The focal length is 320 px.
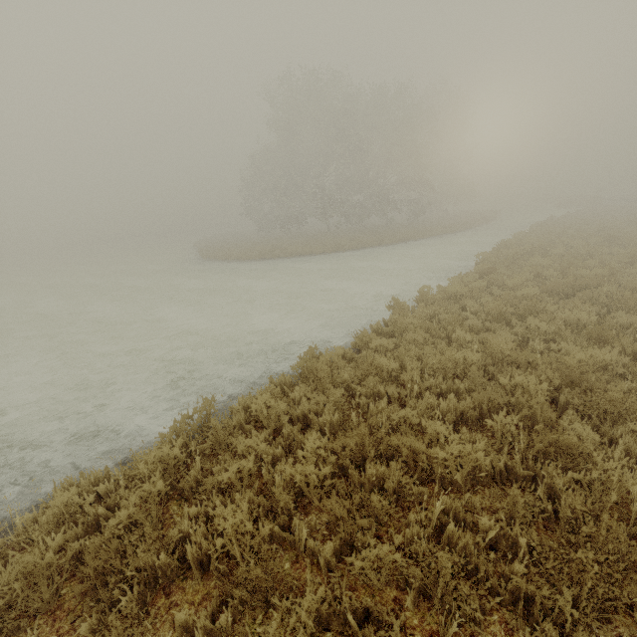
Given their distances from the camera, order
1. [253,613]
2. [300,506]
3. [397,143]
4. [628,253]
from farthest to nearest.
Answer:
[397,143] > [628,253] > [300,506] > [253,613]

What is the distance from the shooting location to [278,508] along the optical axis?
3691 mm

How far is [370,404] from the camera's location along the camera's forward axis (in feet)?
16.2

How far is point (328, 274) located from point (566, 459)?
49.9 ft

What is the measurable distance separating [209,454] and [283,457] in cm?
116

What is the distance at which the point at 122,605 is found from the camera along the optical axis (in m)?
2.94

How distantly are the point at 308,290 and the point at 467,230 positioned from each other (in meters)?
23.1

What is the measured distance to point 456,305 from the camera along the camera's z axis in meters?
9.59

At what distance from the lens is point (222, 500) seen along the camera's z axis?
3.72 meters

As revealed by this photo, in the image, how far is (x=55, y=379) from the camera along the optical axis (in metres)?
8.59

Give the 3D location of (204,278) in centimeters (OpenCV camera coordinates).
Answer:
(-733, -259, 2048)

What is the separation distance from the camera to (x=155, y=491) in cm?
354

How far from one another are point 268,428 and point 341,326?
17.8 ft

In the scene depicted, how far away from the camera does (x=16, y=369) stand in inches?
372

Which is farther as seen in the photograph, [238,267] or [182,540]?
[238,267]

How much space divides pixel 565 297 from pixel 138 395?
12.0m

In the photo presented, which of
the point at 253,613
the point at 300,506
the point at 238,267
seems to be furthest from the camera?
the point at 238,267

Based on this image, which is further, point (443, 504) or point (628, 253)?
point (628, 253)

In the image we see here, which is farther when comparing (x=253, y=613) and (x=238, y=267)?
(x=238, y=267)

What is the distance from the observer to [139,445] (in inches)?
210

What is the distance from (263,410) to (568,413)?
4.44 m

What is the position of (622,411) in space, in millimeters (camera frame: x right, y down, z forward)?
(3957, 1211, 4145)
